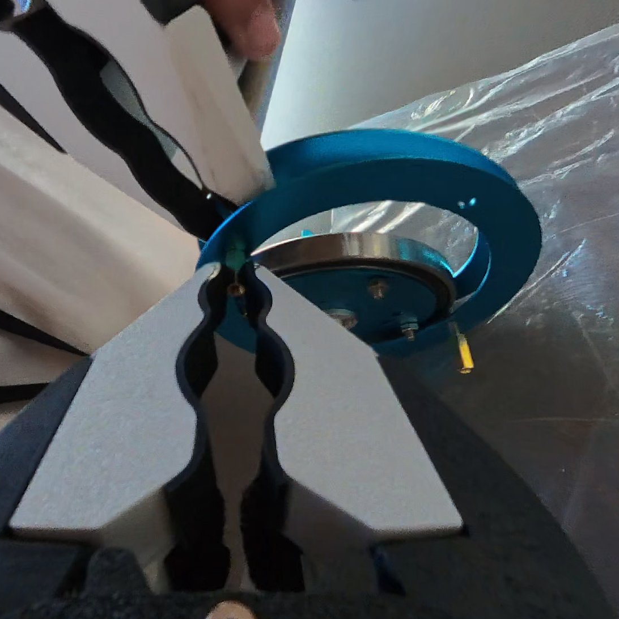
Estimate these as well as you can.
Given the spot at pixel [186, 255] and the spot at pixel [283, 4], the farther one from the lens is the spot at pixel [283, 4].
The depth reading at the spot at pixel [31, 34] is 0.121 m.
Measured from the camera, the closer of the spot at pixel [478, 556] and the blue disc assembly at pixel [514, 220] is the spot at pixel [478, 556].
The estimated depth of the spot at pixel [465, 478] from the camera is 0.075 m.
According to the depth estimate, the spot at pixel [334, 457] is 0.075 m from the camera.
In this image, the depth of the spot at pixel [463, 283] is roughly 0.185 m.
